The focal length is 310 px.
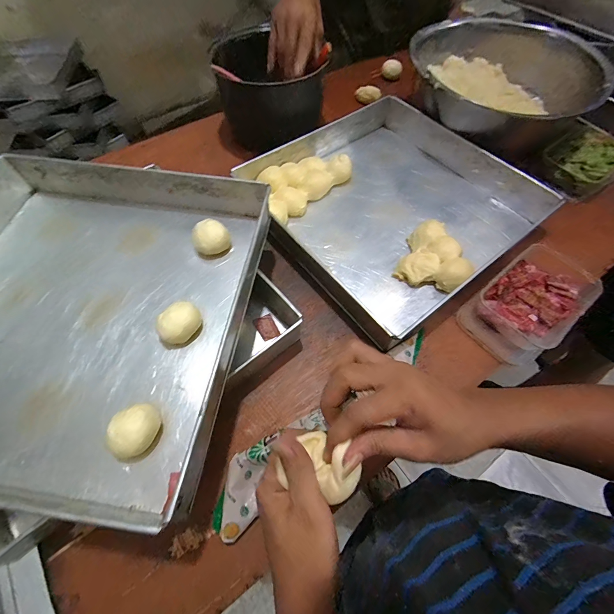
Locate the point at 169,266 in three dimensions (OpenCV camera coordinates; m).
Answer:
(-0.198, -0.058, 0.450)

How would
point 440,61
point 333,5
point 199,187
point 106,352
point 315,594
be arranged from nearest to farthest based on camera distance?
point 315,594 < point 106,352 < point 199,187 < point 440,61 < point 333,5

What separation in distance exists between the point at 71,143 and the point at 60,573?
201.2 centimetres

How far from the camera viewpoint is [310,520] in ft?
0.652

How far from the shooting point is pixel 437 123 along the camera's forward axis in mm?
642

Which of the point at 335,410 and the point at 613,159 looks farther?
the point at 613,159

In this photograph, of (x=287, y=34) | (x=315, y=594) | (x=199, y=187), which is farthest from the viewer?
(x=287, y=34)

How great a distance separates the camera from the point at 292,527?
0.202 metres

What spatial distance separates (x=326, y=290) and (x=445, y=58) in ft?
2.345

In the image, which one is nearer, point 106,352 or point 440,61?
point 106,352

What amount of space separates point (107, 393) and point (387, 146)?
714mm

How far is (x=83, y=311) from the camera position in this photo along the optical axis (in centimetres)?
41.3

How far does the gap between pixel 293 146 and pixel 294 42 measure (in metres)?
0.170

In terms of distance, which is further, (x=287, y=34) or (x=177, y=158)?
(x=177, y=158)

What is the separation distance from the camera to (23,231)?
481 mm

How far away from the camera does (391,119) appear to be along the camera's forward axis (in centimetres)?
70.7

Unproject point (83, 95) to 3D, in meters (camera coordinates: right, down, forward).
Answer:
(-1.141, -1.082, 1.596)

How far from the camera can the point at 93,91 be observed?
1.615 m

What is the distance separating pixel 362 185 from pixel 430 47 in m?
0.431

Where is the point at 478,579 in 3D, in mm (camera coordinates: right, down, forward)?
(122, 194, 222)

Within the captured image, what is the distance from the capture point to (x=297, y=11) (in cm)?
55.0

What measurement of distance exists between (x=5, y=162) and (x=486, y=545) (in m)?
0.763

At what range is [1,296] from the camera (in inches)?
16.30
